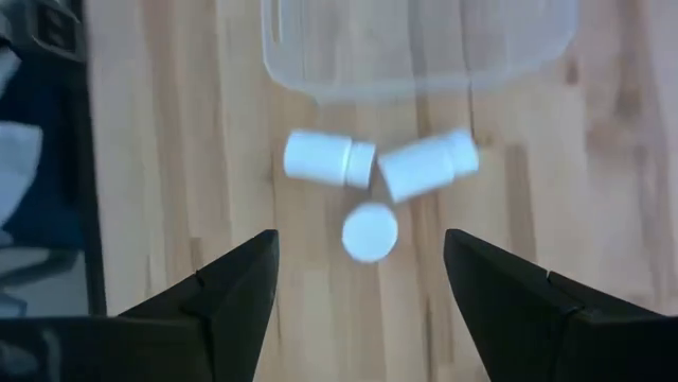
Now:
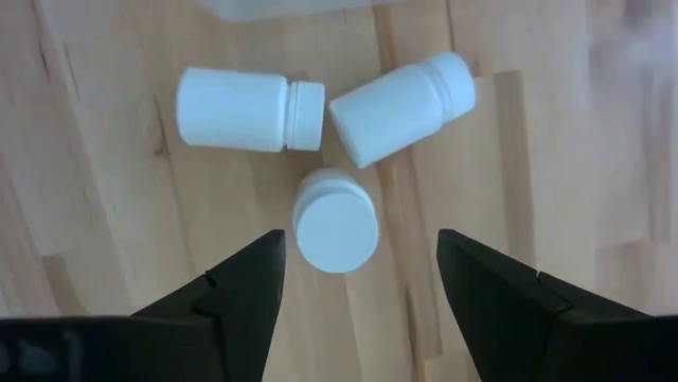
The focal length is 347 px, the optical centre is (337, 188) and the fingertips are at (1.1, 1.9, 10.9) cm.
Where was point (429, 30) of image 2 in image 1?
[455, 113]
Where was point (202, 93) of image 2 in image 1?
[300, 147]
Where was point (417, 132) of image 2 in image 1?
[435, 180]
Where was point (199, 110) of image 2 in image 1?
[297, 156]
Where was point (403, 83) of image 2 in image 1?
[426, 148]
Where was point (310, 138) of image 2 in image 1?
[362, 179]
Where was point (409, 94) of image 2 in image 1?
[429, 156]
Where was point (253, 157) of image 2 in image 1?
[326, 189]
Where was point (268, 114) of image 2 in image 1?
[337, 161]
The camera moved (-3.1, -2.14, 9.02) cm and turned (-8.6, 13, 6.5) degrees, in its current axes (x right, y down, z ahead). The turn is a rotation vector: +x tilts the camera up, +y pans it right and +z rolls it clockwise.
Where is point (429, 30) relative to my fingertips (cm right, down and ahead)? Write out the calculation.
In image 1: (455, 113)
Lens distortion: small
With the camera's turn undone = (455, 113) rotated by (8.6, -13, -6.5) degrees = (364, 52)
Disparity in x = 364 - 429 = -65 px
Pixels from centre = 364 - 337 = 27 px
Depth = (focal length × move right - pixels from centre × move ahead) / disparity = (347 × (-3.1) - 27 × 9.02) / (-65) = (-1075.7 - 243.54) / (-65) = -1319.24 / (-65) = 20.3 cm
Right of the camera ≈ 5.5 cm
Down from the camera ≈ -9.4 cm
Offset = (right, down, depth) - fingertips = (5.5, -9.4, 20.3) - (1.1, 1.9, 10.9) = (4.4, -11.3, 9.4) cm
Between the fingers? no
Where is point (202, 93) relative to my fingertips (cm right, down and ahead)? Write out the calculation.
In image 1: (300, 147)
Lens distortion: small
With the camera's turn undone = (300, 147) rotated by (8.6, -13, -6.5) degrees = (206, 99)
Disparity in y = 99 - 93 = 6 px, too small to triangulate
Estimated depth ≈ 16.3 cm
Right of the camera = (x - centre x) × depth / focal length = (202 - 337) × 16.3 / 347 = -6.3 cm
Down from the camera = (y - centre y) × depth / focal length = (93 - 188) × 16.3 / 347 = -4.5 cm
Offset = (right, down, depth) - fingertips = (-6.3, -4.5, 16.3) - (1.1, 1.9, 10.9) = (-7.4, -6.4, 5.4) cm
Between the fingers? no
